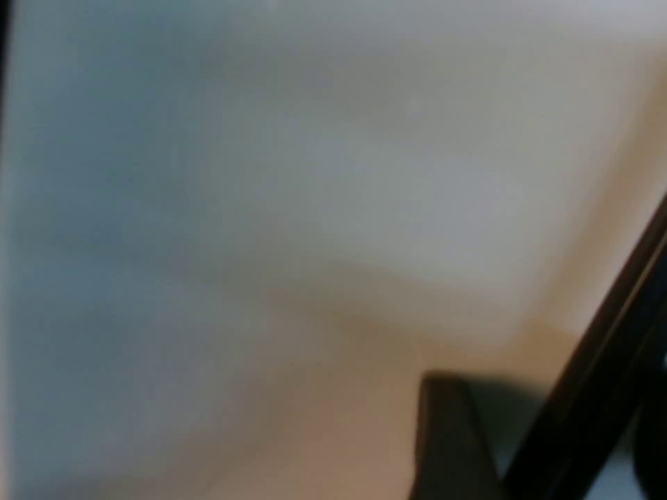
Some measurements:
* **the plate seen at (213, 208) distance from lens (inches):** 4.5
* **point (230, 235) depth estimate (inches):** 4.5
* **depth at point (441, 267) (inches):** 4.4
* **lens-to-point (454, 87) distance (inches):** 4.1
* **point (324, 106) distance to camera (inches):** 4.2
